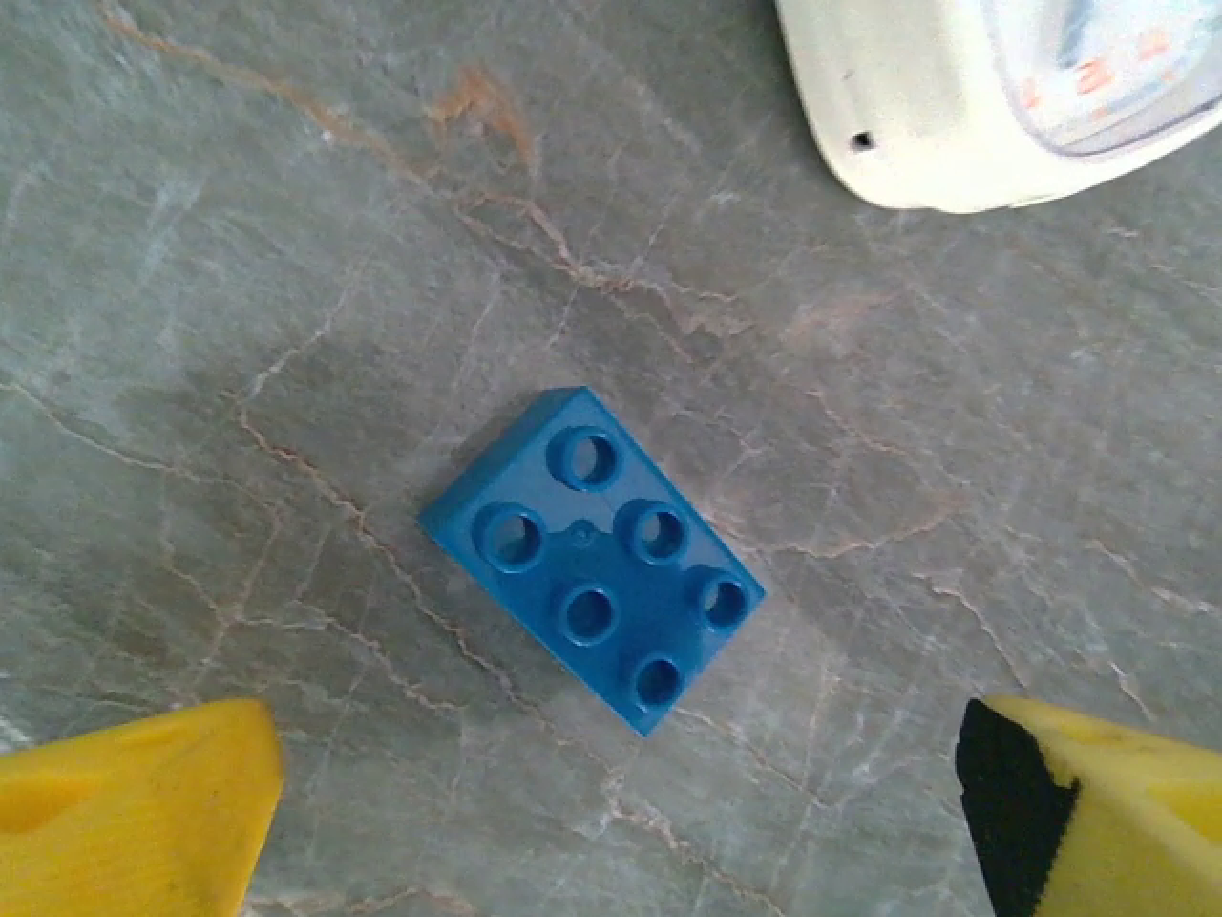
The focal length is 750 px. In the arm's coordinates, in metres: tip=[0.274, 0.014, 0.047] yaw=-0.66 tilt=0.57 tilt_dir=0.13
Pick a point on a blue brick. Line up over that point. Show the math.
Blue brick: at (592, 558)
Going straight down, the gripper lands at: (518, 648)
Gap right in the image ≈ 0.006 m
Gap up in the image ≈ 0.018 m
Image right, in the arm's axes = (cos(yaw), sin(yaw)) = (cos(-0.66), sin(-0.66)) = (0.790, -0.613)
Image up, in the arm's axes = (-sin(yaw), cos(yaw)) = (0.613, 0.790)
Move = gap right × image right + gap up × image up = 0.006 × (0.790, -0.613) + 0.018 × (0.613, 0.790) = (0.016, 0.011) m
Goal = tip + move = (0.274, 0.014) + (0.016, 0.011) = (0.290, 0.025) m
Distance to move = √(0.016² + 0.011²) = 0.019 m
Lined up already (within 0.02 m)? 0.019 < 0.02, so yes
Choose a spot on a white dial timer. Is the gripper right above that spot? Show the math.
White dial timer: at (993, 96)
Going straight down, the gripper lands at: (518, 648)
Gap right in the image ≈ 0.063 m
Gap up in the image ≈ 0.087 m
Image right, in the arm's axes = (cos(yaw), sin(yaw)) = (cos(-0.66), sin(-0.66)) = (0.790, -0.613)
Image up, in the arm's axes = (-sin(yaw), cos(yaw)) = (0.613, 0.790)
Move = gap right × image right + gap up × image up = 0.063 × (0.790, -0.613) + 0.087 × (0.613, 0.790) = (0.103, 0.030) m
Goal = tip + move = (0.274, 0.014) + (0.103, 0.030) = (0.377, 0.044) m
Distance to move = √(0.103² + 0.030²) = 0.107 m
Lined up (within 0.02 m)? 0.107 ≥ 0.02, so no
